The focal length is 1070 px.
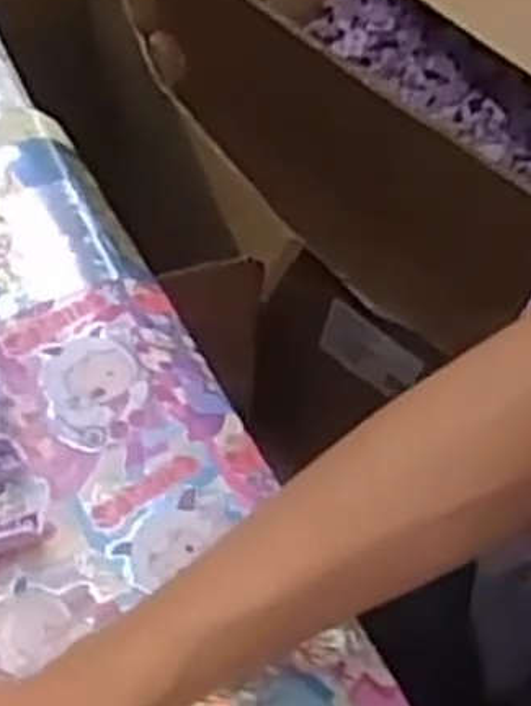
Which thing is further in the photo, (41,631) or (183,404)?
(183,404)

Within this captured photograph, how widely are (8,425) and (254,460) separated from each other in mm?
108

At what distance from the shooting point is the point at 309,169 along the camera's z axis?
83.5 cm

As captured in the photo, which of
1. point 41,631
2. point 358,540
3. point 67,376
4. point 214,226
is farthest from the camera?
point 214,226

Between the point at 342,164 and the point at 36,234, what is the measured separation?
25.9 cm

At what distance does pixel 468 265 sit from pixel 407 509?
450 mm

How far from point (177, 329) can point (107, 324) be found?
0.121 ft

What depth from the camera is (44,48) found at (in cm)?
87.3

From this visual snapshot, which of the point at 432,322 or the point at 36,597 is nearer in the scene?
the point at 36,597

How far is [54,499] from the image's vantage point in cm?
44.3

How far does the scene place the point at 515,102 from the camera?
113.9 centimetres

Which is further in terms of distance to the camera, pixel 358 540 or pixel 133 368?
pixel 133 368

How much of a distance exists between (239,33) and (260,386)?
1.208 ft

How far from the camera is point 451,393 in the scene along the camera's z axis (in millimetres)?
381

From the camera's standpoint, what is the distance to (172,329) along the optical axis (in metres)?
0.51

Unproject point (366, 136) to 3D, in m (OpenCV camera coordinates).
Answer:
(0.069, -0.148, 0.770)

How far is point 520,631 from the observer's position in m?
0.56

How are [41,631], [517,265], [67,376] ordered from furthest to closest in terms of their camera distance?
[517,265], [67,376], [41,631]

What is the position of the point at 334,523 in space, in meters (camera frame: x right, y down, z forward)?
(0.024, 0.059, 0.368)

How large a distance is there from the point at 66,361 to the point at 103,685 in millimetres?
163

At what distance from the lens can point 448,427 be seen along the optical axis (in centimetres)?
37.2

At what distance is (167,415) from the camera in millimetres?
470

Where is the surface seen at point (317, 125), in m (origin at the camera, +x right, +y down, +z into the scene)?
(0.036, -0.161, 0.793)
